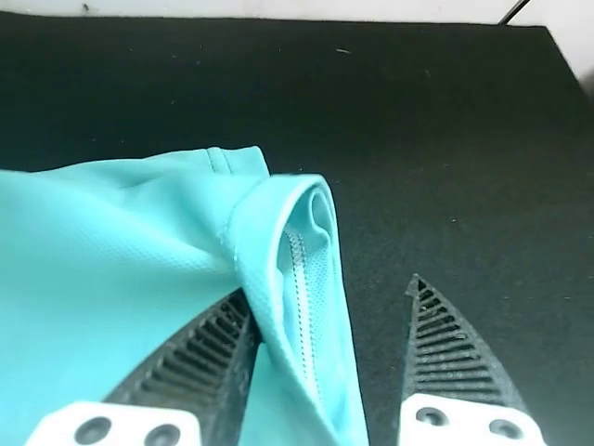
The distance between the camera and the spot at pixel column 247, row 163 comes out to 0.220 m.
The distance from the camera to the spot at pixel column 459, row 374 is 0.088 m.
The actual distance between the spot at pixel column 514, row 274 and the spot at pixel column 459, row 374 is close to 0.171 m.
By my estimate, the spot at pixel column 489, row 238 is 0.241 m from the camera.
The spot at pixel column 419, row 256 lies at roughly 0.227 m from the camera.
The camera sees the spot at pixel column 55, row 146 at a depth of 0.211 m.
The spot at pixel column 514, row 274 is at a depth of 0.235 m.
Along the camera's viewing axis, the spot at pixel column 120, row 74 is 0.235 m out.
